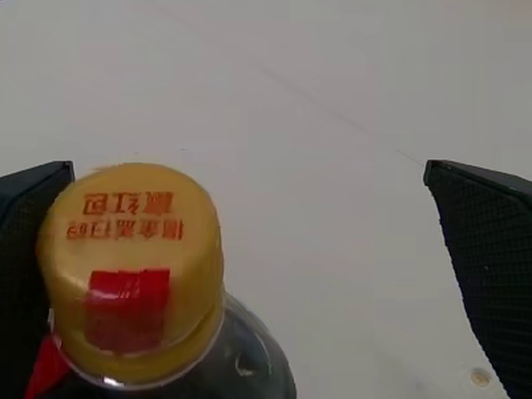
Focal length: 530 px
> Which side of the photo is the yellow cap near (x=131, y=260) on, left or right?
Left.
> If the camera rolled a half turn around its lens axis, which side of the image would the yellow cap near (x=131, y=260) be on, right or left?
Right.
